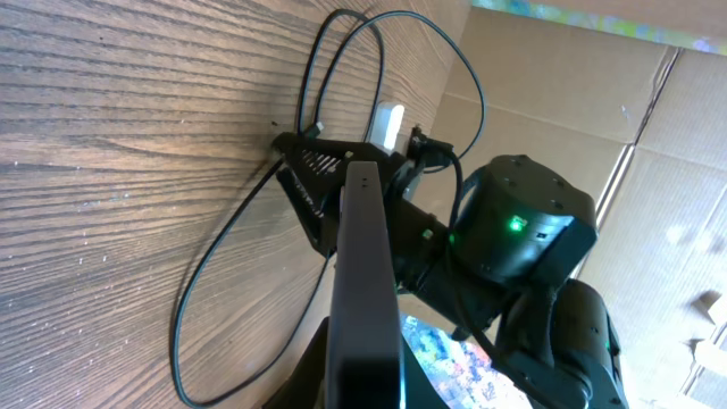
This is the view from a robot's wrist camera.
- Which one is less deep in the scene, the point at x=462, y=316 or the point at x=407, y=116?
- The point at x=462, y=316.
- What's the distance from my viewpoint to the point at x=669, y=328? Report lengths in mm. A rough figure will do.
- 837 millimeters.
- I need to know if the point at x=656, y=375 is closer than 480 millimeters to the camera. True or false?
- False.
- Distance between the point at x=612, y=180 and the point at x=462, y=316 please
Report lengths in mm. A rough figure will do.
- 772 millimeters.
- Let me know how far beyond the point at x=140, y=326 the point at x=298, y=244 sits along the viewing direction. Report lengths in mm. A rough figure will do.
- 187 millimeters.
- Along the viewing direction, how far away is the point at x=612, y=180? Report lengths in mm. A rough figure will do.
- 825 millimeters.
